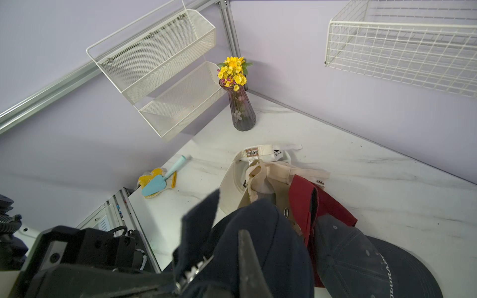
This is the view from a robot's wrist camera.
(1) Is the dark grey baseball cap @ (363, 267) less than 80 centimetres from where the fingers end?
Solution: yes
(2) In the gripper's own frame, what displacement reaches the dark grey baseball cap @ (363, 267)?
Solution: 23.1 centimetres to the right, 23.2 centimetres down, 11.7 centimetres forward
